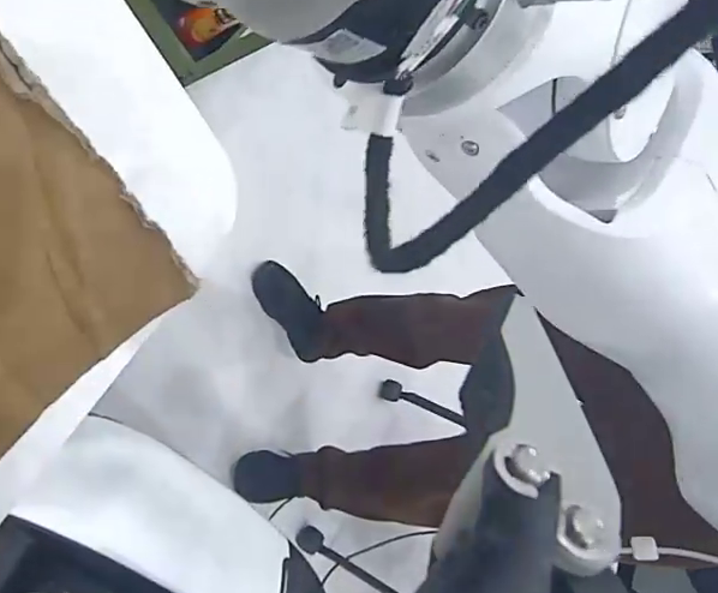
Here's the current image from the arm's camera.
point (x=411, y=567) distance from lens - 162.2 cm.
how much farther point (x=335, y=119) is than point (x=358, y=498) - 40.1 cm.
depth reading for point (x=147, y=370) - 102.7 cm.
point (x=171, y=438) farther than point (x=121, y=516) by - 44.4 cm.
